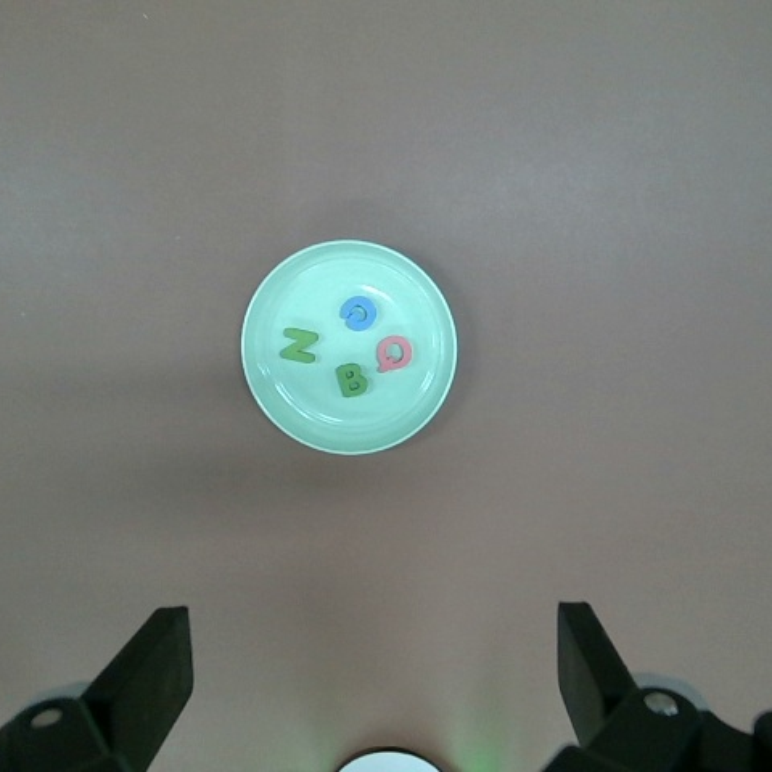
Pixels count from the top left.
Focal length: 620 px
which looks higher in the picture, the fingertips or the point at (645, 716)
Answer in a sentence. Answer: The fingertips are higher in the picture.
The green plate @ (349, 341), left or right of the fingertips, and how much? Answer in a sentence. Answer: The TCP must translate sideways to align with the green plate @ (349, 341), by 4.7cm left.
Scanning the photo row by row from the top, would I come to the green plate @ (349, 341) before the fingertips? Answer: Yes.
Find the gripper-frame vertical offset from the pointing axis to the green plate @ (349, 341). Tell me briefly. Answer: Move the gripper 5.4cm up.
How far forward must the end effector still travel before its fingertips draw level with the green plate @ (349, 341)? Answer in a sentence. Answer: Moving straight along its axis, the tool tip reaches the level of the green plate @ (349, 341) after 43.8cm.
